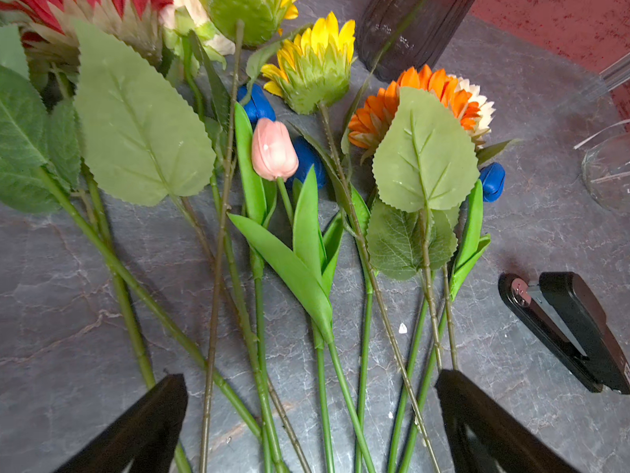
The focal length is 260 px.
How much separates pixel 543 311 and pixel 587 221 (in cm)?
21.2

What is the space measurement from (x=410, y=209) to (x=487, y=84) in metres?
0.331

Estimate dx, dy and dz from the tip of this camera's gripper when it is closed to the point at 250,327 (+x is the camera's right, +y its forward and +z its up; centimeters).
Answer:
(-4.6, 9.7, -1.2)

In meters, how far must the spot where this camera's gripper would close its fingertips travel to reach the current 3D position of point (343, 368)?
0.124

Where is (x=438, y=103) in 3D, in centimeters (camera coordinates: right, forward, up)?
(7.9, 17.0, 7.9)

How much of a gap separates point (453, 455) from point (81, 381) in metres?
0.192

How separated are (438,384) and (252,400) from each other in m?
0.131

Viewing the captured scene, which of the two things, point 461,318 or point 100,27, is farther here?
point 461,318

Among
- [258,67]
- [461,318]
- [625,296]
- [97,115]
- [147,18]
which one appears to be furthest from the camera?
[625,296]

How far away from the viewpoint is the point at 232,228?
208mm

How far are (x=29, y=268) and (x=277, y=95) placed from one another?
22.2 cm

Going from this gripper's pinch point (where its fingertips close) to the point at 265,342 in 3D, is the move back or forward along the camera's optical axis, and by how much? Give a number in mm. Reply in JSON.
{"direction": "forward", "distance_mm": 98}

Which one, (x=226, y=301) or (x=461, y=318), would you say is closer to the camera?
(x=226, y=301)

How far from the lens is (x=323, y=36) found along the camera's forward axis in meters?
0.207

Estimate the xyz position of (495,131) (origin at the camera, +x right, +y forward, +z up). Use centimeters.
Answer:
(25.6, 37.7, 13.9)

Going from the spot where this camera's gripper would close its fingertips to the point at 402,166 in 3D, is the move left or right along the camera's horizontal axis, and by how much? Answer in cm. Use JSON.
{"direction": "right", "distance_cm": 6.6}

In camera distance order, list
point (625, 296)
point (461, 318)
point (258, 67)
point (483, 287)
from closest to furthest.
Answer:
point (258, 67)
point (461, 318)
point (483, 287)
point (625, 296)

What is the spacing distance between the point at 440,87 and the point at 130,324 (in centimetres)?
25.7

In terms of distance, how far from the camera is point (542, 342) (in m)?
0.289

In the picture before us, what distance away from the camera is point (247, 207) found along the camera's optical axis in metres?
0.195

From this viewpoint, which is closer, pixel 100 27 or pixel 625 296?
pixel 100 27

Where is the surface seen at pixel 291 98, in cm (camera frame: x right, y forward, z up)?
(-2.1, 23.5, 11.4)

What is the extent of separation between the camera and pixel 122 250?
0.584 feet

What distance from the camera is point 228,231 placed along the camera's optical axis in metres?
0.207

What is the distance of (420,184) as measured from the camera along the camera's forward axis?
8.02 inches

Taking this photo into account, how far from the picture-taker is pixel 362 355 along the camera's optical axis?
21.1cm

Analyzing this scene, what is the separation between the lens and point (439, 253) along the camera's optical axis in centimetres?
21.4
